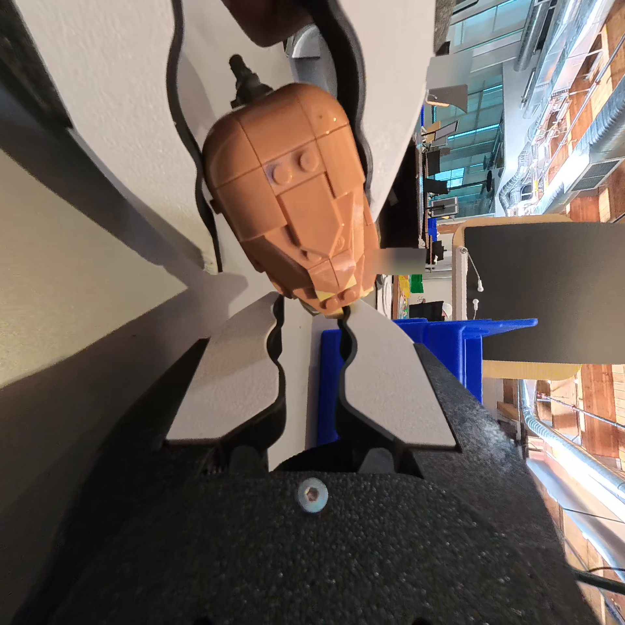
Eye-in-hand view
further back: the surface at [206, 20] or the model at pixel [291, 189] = surface at [206, 20]
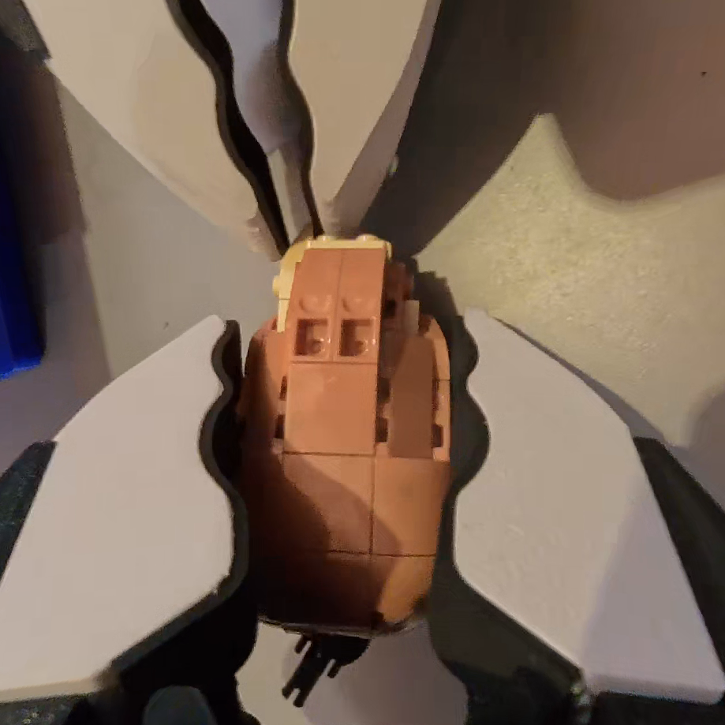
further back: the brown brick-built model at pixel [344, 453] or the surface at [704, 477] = surface at [704, 477]
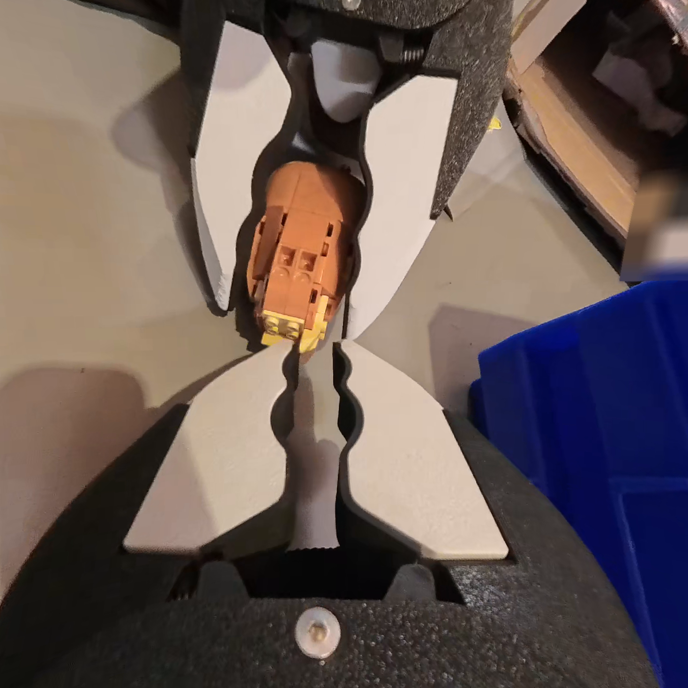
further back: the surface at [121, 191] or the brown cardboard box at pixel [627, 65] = brown cardboard box at pixel [627, 65]
